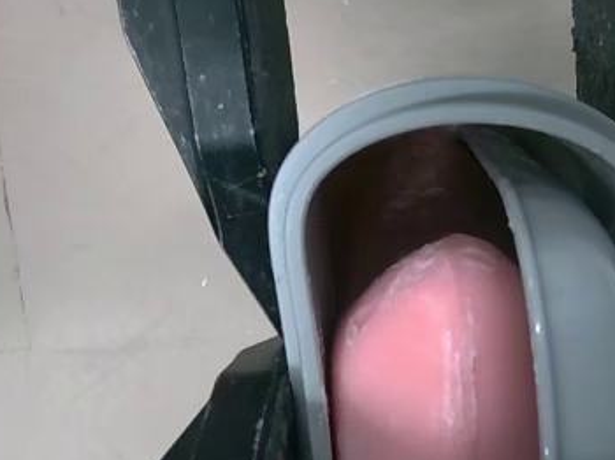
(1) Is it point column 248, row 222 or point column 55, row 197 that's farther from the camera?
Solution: point column 55, row 197
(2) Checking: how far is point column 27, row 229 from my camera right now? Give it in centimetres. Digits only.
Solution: 21.0
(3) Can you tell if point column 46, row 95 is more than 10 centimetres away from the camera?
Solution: yep
